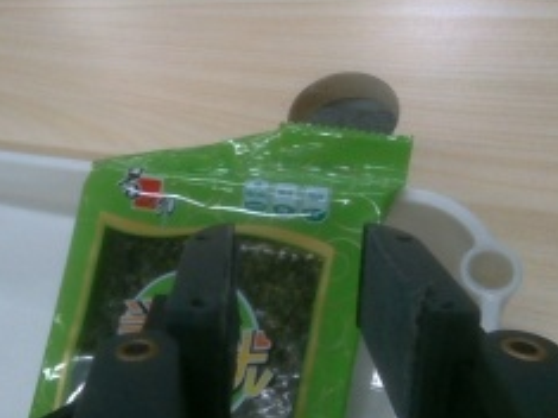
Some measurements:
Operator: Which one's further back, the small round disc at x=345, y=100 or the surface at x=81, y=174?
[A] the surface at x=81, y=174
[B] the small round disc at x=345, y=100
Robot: B
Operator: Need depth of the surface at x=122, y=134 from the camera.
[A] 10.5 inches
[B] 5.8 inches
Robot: A
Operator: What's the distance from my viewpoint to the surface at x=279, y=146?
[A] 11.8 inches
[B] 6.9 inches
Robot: B
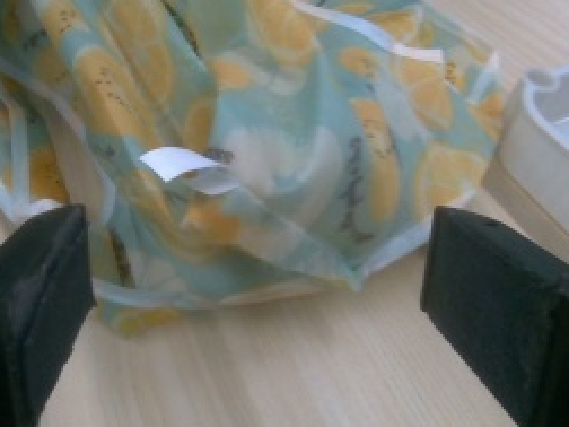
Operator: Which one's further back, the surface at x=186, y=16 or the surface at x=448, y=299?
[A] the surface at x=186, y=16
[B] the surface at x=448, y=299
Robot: A
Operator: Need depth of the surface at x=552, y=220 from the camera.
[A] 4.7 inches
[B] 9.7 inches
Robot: B
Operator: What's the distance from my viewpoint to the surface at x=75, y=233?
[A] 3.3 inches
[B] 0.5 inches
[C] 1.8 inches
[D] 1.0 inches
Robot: A
